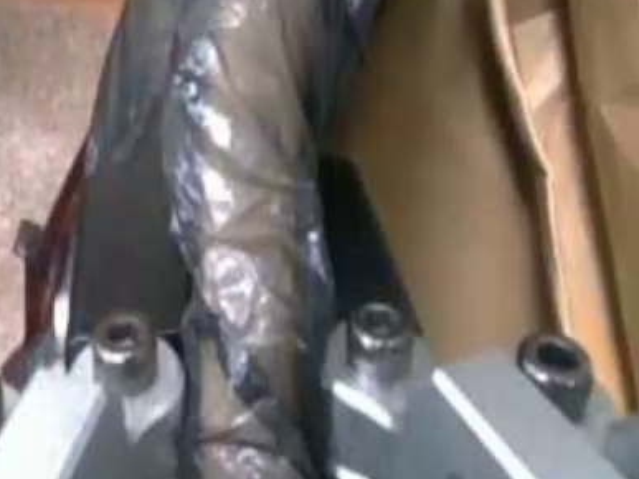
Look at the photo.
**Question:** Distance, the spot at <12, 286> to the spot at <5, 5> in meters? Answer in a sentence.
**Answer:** The estimated distance from the spot at <5, 5> to the spot at <12, 286> is 0.193 metres.

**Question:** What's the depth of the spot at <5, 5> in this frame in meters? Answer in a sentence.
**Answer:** The camera sees the spot at <5, 5> at a depth of 0.609 metres.

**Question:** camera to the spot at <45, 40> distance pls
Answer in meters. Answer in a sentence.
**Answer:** Looking through the camera, the spot at <45, 40> is about 0.597 metres away.

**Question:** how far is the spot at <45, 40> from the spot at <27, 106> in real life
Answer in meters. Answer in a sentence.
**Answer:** The direct distance between the spot at <27, 106> and the spot at <45, 40> works out to 0.048 metres.

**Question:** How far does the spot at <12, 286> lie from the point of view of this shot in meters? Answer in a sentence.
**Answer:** The spot at <12, 286> sits 0.519 metres from the camera.

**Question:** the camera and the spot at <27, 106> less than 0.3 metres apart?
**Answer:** No

